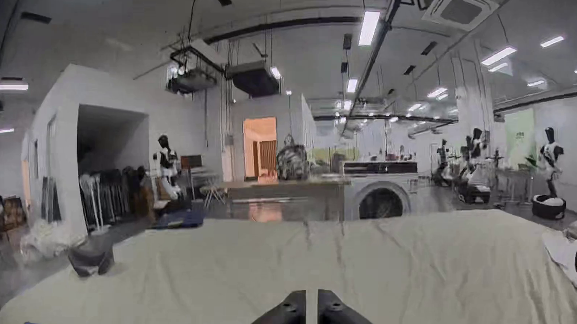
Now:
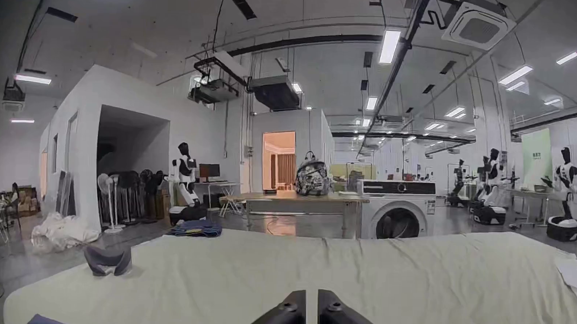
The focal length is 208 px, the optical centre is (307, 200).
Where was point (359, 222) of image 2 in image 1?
[342, 204]
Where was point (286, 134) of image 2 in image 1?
[266, 120]
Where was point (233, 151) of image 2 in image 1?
[213, 141]
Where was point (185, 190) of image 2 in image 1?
[167, 184]
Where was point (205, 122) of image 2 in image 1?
[184, 113]
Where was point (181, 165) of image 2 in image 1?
[162, 159]
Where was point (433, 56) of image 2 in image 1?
[414, 37]
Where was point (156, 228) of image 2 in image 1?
[141, 225]
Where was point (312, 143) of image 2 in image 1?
[294, 128]
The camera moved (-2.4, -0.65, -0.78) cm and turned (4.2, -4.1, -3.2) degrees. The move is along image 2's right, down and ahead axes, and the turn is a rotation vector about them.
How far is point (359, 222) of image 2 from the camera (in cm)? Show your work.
Same point in image 1: (342, 204)
Lens distortion: small
Without the rotation = (342, 204) rotated by (-4.2, 4.1, 3.2) degrees = (357, 222)
Shift in x = 357 - 359 = -2 px, too small to triangulate
Estimated depth ≈ 151.7 cm
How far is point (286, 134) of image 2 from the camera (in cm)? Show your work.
Same point in image 1: (266, 120)
Lens distortion: small
Without the rotation = (266, 120) rotated by (-4.2, 4.1, 3.2) degrees = (286, 136)
Shift in y = 136 - 134 = 2 px, too small to triangulate
Estimated depth ≈ 672.4 cm
